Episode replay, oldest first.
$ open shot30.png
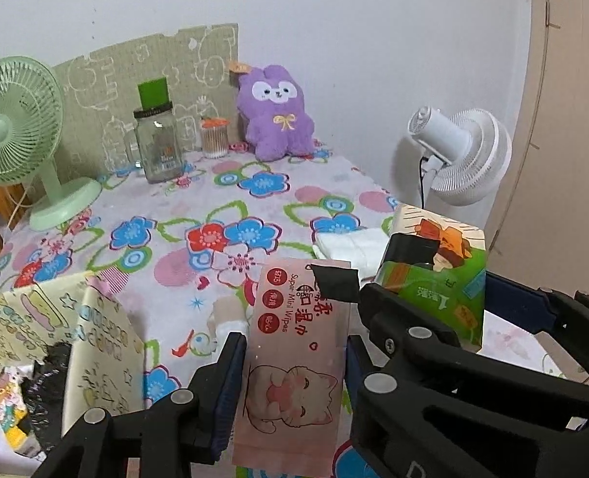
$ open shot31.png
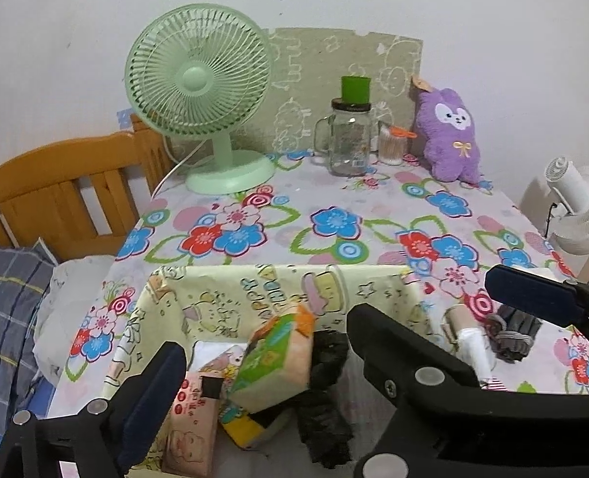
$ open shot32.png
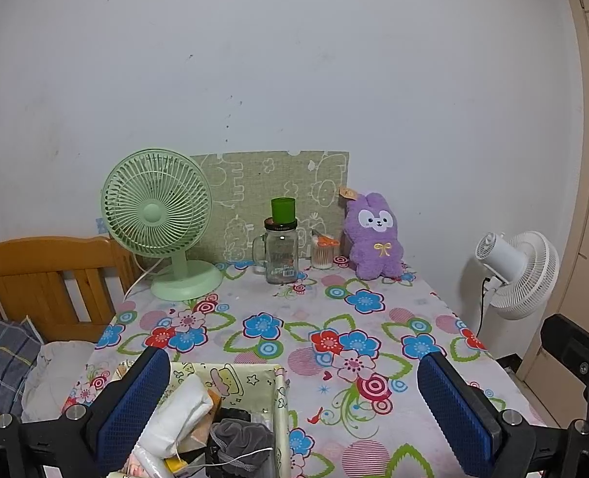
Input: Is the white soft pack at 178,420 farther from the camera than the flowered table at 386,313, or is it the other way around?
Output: Between the white soft pack at 178,420 and the flowered table at 386,313, the greater distance from the camera belongs to the flowered table.
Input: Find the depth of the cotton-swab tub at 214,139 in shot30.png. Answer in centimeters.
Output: The camera sees the cotton-swab tub at 214,139 in shot30.png at a depth of 56.1 cm.
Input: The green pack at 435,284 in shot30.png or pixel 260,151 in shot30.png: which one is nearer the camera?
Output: Of the green pack at 435,284 in shot30.png and pixel 260,151 in shot30.png, the camera is closer to the green pack at 435,284 in shot30.png.
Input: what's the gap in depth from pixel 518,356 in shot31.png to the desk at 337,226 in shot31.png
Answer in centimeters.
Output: Seen from the camera, the desk at 337,226 in shot31.png lies further off than pixel 518,356 in shot31.png by about 20.0 cm.
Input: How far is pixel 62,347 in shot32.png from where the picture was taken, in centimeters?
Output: Seen from the camera, pixel 62,347 in shot32.png lies at a depth of 54.2 cm.
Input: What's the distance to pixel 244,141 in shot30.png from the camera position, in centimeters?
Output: Pixel 244,141 in shot30.png appears at a camera distance of 66.5 cm.
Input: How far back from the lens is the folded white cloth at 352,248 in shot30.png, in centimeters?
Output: The depth of the folded white cloth at 352,248 in shot30.png is 30.1 cm.
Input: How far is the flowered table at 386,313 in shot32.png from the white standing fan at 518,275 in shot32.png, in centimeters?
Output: From the flowered table at 386,313 in shot32.png to the white standing fan at 518,275 in shot32.png it is 50.2 cm.
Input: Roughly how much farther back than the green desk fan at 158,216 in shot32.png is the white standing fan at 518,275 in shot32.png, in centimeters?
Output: Depth-wise, the white standing fan at 518,275 in shot32.png exceeds the green desk fan at 158,216 in shot32.png by 20.7 cm.
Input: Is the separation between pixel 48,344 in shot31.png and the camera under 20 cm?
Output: No.
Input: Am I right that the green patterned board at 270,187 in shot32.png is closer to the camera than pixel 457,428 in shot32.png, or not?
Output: No.
